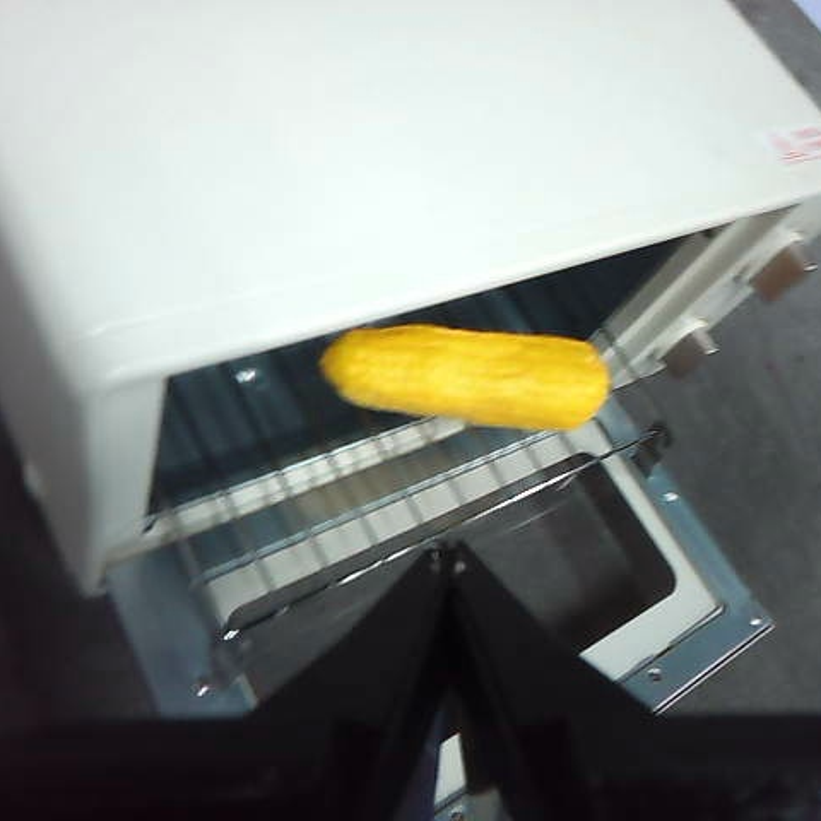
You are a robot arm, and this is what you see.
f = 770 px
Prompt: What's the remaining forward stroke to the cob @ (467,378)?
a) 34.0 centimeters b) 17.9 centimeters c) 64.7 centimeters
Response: b

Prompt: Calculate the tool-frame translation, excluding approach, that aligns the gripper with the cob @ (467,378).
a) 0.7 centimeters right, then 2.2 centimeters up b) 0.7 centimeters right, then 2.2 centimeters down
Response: b

